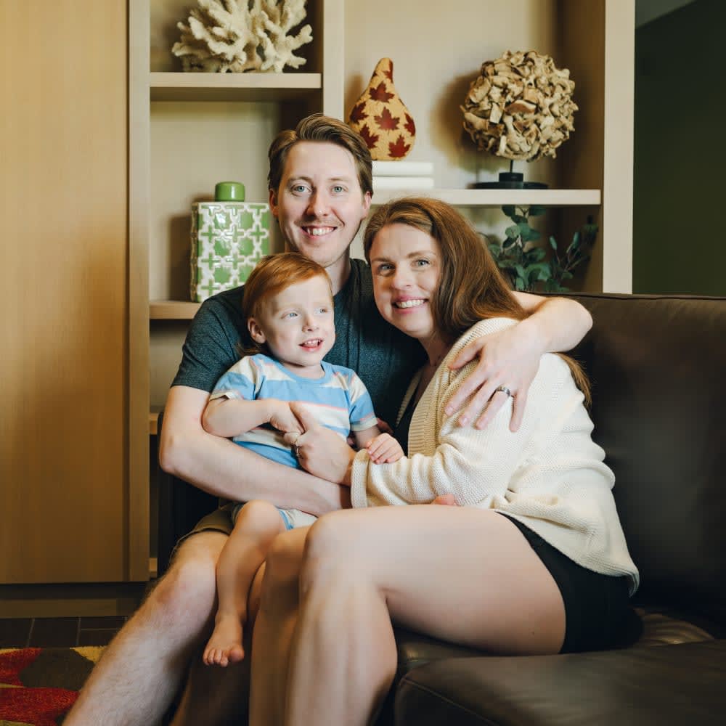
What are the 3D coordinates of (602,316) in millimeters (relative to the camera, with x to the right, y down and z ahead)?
(472, -92, 1740)

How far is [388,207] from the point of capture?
175 centimetres

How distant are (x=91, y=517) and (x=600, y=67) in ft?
6.85

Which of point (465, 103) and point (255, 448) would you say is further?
point (465, 103)

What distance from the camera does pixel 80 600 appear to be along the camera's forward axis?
2748 mm

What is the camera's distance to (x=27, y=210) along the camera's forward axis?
8.48 ft

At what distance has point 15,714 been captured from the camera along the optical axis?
2.04 meters

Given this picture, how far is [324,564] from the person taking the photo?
4.13ft

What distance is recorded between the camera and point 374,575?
1.27 m

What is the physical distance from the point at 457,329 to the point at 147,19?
151 centimetres

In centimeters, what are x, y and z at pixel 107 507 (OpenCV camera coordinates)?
(-77, 44, 268)

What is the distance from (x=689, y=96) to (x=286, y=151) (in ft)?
10.7

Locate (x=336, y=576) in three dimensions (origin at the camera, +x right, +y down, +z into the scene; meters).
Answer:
(-0.04, 0.30, 1.25)

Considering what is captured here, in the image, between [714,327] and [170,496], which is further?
[170,496]

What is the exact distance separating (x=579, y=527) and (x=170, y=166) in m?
2.00

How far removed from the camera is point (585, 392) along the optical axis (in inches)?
64.4

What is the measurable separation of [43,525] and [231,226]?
1.07 m

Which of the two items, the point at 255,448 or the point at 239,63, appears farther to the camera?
the point at 239,63

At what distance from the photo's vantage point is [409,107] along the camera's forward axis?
2977 mm

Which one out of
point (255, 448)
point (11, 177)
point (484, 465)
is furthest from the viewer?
point (11, 177)

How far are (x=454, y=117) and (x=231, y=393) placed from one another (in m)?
1.68

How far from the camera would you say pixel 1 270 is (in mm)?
2592

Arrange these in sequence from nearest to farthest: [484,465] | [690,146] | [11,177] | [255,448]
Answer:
[484,465] < [255,448] < [11,177] < [690,146]
